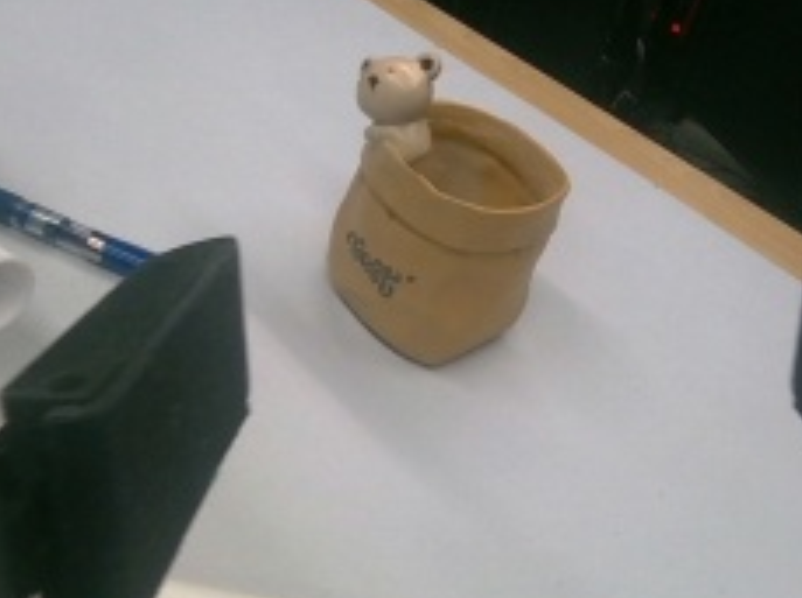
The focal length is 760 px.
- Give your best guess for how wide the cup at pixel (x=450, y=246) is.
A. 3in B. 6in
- A
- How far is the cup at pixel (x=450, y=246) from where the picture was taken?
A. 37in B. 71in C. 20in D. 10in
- D
